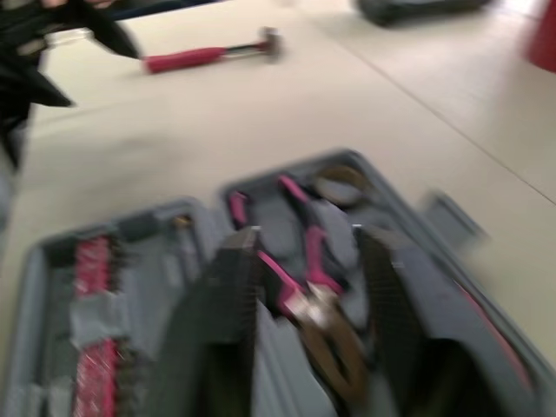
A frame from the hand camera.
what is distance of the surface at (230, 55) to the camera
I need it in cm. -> About 44.6 cm from the camera.
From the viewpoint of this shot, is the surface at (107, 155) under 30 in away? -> yes
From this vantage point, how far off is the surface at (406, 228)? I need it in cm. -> Close to 21.9 cm.
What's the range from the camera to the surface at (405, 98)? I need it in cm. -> Roughly 34.7 cm.
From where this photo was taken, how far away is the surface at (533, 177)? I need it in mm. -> It's roughly 257 mm from the lens.
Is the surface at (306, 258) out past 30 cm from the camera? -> no
